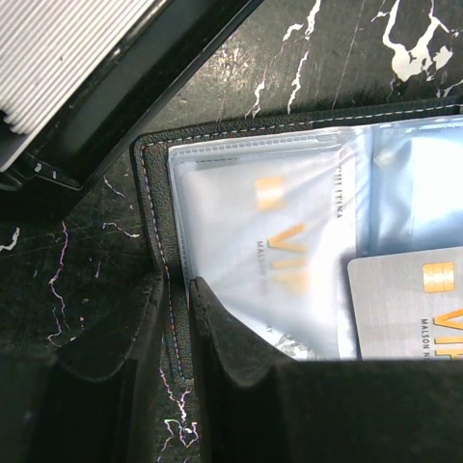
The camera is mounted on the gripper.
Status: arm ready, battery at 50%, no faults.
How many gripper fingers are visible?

Two gripper fingers are visible.

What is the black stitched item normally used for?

It is normally used for holding and protecting cards.

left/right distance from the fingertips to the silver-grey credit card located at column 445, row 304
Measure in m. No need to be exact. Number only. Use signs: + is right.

0.09

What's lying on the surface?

Card holder with clear sleeves, bank cards, black object with grey ridges

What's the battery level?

The battery is at 50%.

